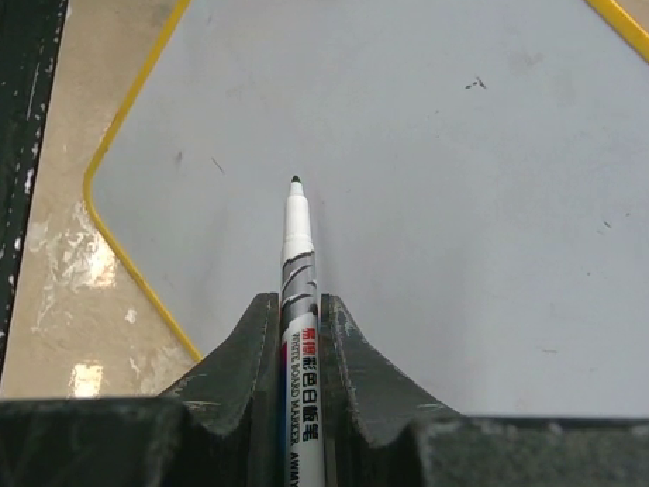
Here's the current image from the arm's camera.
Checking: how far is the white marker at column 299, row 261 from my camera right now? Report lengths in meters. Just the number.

0.150

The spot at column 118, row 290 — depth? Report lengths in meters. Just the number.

0.346

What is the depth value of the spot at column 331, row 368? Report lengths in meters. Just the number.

0.101

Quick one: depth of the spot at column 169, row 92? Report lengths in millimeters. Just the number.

278

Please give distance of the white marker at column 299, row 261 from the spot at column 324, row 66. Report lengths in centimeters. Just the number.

11.6

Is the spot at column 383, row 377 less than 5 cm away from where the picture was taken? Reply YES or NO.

NO

